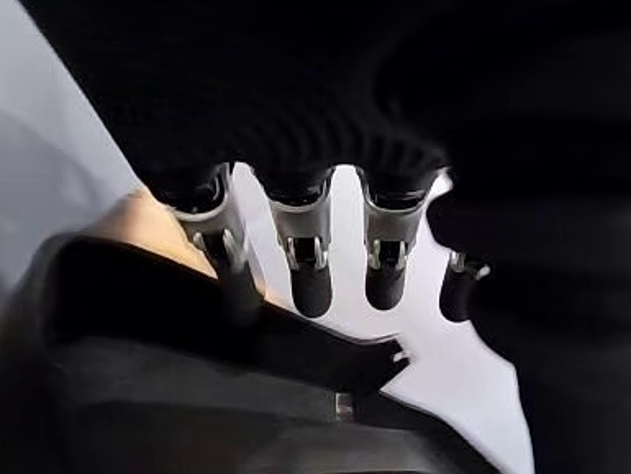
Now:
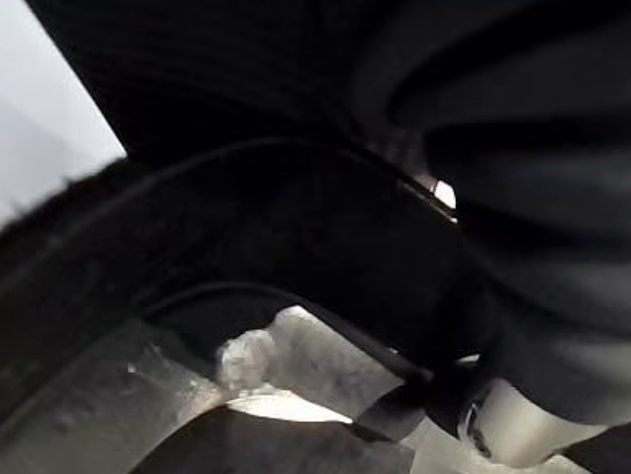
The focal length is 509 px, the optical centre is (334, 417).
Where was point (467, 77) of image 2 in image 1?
on the gripper
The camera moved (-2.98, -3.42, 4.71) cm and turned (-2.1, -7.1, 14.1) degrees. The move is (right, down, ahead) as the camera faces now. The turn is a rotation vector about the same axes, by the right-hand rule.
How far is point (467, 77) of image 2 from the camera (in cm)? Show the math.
Match in image 1: it moves with the camera, so can't triangulate
Depth by eye ~ 4.8 cm
